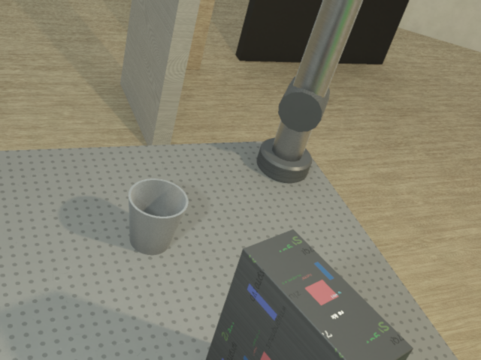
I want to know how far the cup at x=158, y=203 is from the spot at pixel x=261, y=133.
182.7 centimeters.

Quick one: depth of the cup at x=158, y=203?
88.8 centimeters.

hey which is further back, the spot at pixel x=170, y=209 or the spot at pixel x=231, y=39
The spot at pixel x=231, y=39.

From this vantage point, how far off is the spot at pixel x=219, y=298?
83.7 centimeters.

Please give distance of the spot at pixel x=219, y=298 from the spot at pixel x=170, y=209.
14.3 centimeters.

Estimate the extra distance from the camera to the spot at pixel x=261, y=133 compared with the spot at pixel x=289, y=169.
163.5 centimeters.

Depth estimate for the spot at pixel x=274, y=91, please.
300.9 centimeters.

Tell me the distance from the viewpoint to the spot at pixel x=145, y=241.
84.7 centimeters.

